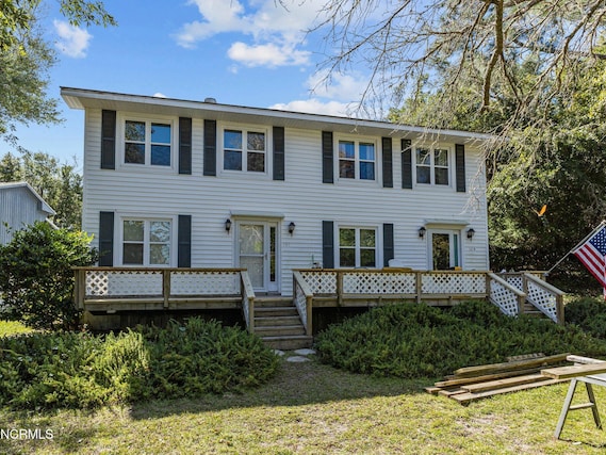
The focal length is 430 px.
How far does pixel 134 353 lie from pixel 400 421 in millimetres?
3814

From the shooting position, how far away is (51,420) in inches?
185

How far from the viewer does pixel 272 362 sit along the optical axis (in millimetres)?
6566

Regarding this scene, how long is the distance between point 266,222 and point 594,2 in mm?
8056

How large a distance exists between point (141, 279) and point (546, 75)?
8.24m

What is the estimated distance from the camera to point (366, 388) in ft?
19.7

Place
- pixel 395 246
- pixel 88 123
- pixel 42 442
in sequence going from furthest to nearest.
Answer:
pixel 395 246, pixel 88 123, pixel 42 442

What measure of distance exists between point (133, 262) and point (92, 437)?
6673 mm

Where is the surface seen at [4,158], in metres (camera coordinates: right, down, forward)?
(-23.20, -5.39, 33.36)

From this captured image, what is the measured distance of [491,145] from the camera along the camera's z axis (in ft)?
24.0

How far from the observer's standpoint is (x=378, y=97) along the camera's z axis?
5.85 metres

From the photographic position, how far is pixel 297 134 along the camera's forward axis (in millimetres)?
12077

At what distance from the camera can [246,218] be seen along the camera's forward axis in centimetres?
1138

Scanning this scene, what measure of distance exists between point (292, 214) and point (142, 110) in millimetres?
4608

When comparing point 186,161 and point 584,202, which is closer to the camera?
point 186,161

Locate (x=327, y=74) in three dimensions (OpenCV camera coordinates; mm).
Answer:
(306, -1929, 5441)

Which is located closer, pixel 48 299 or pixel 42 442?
pixel 42 442

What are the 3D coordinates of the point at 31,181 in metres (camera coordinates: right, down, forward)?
(-20.27, -3.42, 32.02)

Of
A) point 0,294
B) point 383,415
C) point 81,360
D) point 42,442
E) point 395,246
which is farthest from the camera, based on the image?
point 395,246

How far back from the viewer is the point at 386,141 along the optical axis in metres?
12.8

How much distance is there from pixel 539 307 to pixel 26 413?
10725mm

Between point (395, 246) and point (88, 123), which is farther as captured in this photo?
point (395, 246)

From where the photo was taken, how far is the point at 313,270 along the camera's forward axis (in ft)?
32.1
